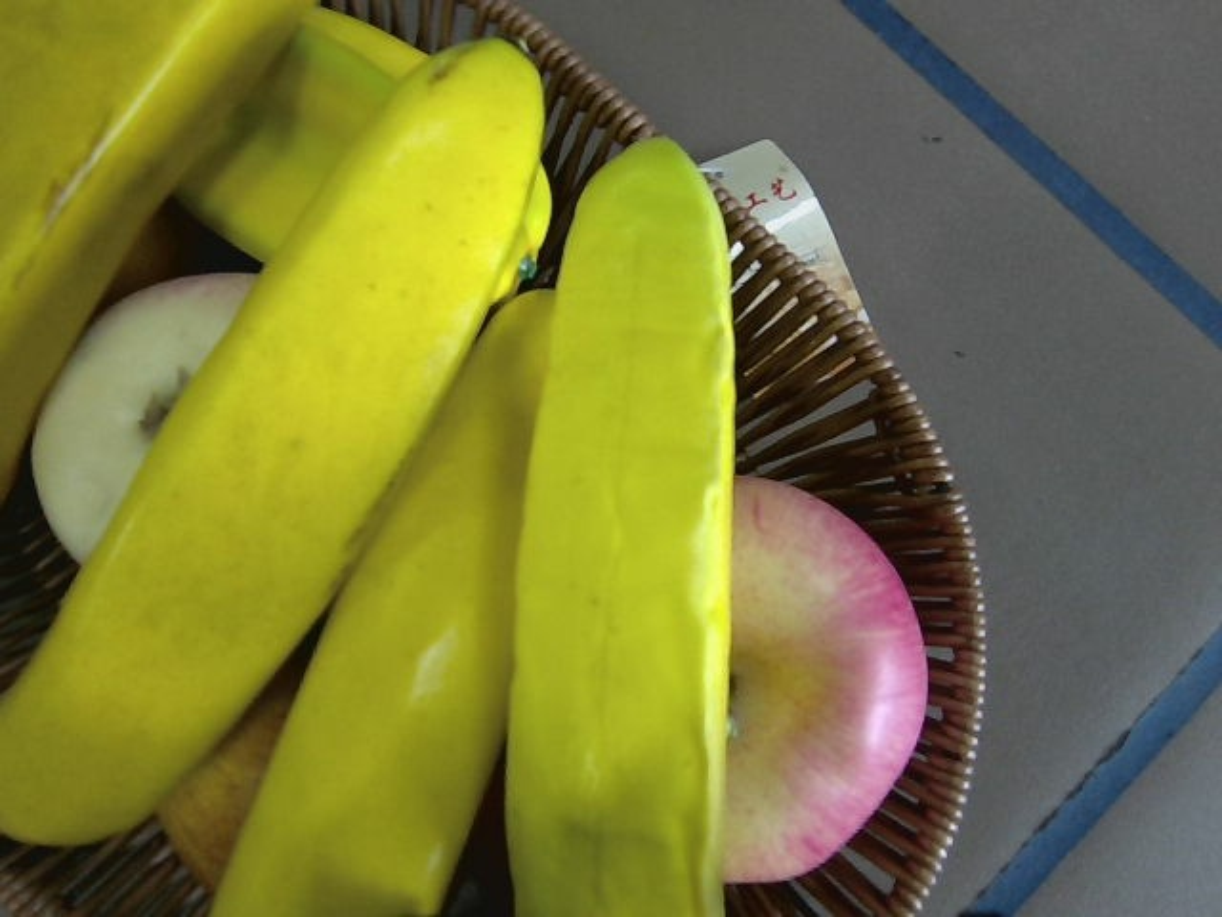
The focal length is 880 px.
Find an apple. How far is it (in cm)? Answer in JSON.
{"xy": [829, 669], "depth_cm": 16.0}
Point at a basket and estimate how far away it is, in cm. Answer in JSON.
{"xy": [833, 425], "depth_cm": 21.9}
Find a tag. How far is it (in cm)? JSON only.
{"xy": [757, 172], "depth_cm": 25.5}
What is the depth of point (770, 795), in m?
0.159
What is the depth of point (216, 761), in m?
0.157
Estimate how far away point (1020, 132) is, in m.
0.262
